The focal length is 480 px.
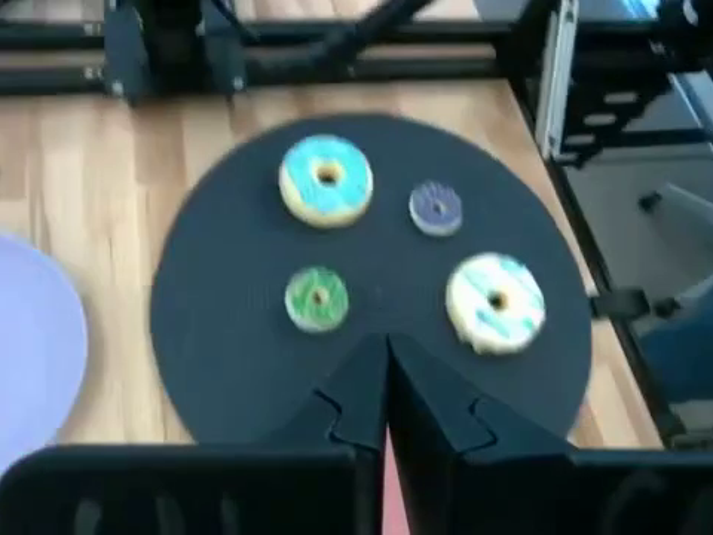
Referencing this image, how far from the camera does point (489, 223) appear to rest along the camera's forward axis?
471 mm

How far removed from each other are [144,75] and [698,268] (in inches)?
74.57

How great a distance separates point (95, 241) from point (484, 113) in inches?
16.26

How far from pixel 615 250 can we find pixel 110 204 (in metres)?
1.681

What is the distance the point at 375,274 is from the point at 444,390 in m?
0.349

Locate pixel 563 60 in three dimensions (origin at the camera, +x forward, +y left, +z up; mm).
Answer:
(500, -214, 214)

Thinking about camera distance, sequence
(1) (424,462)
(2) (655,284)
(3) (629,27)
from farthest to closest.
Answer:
1. (2) (655,284)
2. (3) (629,27)
3. (1) (424,462)

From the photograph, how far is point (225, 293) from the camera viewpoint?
38.9cm

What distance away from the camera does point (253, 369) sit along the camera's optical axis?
36.9cm

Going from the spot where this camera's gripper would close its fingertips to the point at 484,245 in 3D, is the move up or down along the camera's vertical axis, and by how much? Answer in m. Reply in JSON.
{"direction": "up", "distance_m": 0.040}

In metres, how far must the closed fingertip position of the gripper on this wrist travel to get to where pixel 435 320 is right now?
0.315

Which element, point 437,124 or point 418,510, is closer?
point 418,510

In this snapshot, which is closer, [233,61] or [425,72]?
[233,61]

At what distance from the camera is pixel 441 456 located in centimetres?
6.5

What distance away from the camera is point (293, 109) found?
19.10 inches

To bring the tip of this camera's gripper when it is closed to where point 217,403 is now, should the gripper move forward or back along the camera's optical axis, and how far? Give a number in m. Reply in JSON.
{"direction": "forward", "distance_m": 0.244}

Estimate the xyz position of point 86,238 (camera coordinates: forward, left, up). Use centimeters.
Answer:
(38.8, 22.1, 2.4)

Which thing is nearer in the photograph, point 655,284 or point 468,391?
point 468,391

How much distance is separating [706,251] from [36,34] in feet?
6.662

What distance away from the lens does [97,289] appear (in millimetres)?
373

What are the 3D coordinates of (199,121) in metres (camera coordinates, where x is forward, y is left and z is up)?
(0.457, 0.150, 0.140)

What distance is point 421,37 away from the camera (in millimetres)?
543

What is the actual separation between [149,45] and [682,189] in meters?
2.028

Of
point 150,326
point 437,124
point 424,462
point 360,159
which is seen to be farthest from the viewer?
point 437,124

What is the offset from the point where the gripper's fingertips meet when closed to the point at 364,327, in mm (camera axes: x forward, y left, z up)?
(292, 1, -30)

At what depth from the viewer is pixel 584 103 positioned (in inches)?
24.83

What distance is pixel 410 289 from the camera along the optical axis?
0.425m
